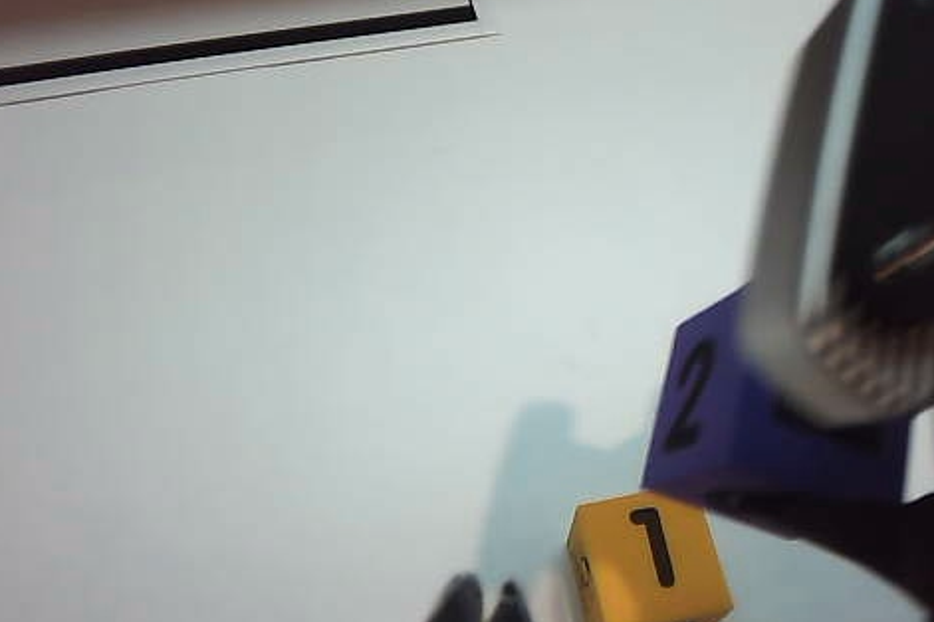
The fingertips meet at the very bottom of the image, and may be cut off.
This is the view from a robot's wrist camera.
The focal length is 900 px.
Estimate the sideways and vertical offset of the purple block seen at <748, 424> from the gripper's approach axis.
right: 5.3 centimeters, down: 7.4 centimeters
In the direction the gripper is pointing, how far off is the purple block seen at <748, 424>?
12.1 centimeters
